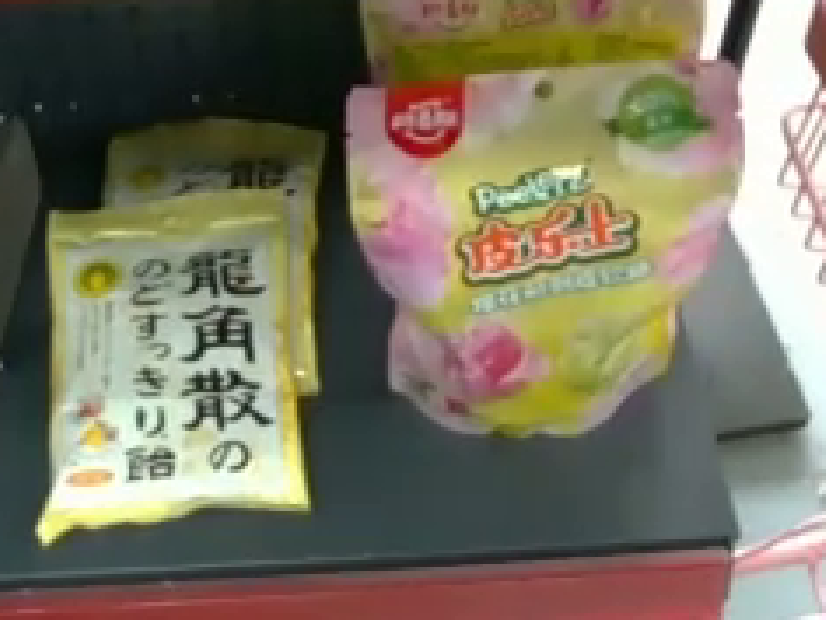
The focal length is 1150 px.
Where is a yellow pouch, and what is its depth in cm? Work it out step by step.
Pixel: (176, 432)
Edges: (53, 374), (284, 357)
Size in pixels = √((284 − 53)² + (374 − 357)²) = 232 px
True size ≈ 11.8 cm
Distance from the camera = focal length × true size / size in pixels = 1150 × 11.8 / 232 = 58.5 cm
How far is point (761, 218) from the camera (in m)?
1.302
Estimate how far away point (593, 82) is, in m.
0.492
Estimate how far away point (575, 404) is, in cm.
56.9
